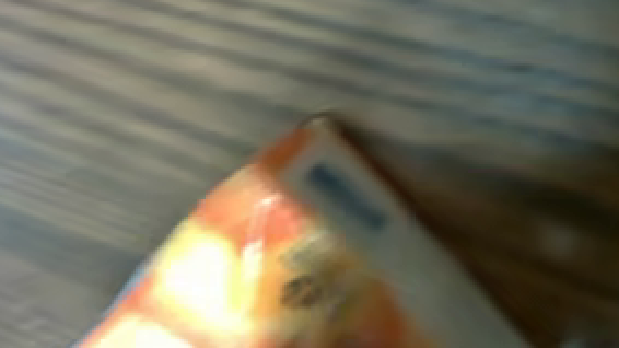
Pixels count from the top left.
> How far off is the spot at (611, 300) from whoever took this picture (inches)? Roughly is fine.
4 in
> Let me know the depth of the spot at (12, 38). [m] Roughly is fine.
0.13 m
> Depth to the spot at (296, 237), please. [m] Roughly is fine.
0.09 m
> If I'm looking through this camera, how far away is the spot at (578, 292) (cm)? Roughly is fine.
10 cm
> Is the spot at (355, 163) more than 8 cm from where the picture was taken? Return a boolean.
true
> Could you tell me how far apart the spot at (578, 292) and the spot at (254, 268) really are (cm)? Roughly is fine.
5 cm
